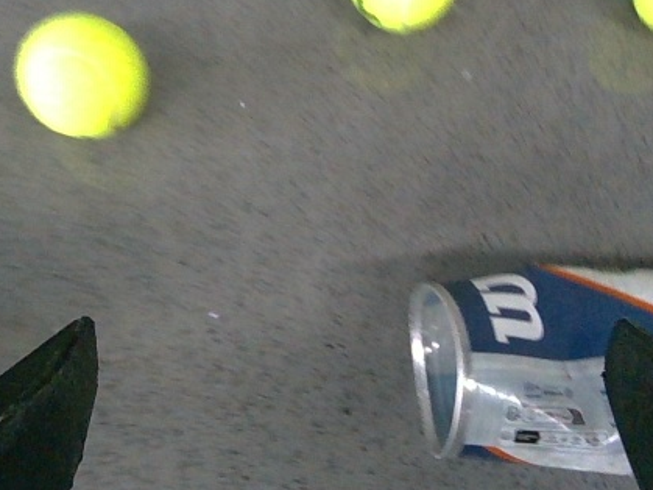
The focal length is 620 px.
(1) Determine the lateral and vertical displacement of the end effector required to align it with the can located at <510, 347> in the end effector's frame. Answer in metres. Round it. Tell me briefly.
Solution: Shift 0.08 m to the right and 0.10 m down.
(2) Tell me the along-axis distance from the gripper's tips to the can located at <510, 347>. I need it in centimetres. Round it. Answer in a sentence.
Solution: Measured along the approach axis, the fingertips are short of the can located at <510, 347> by 11 cm.
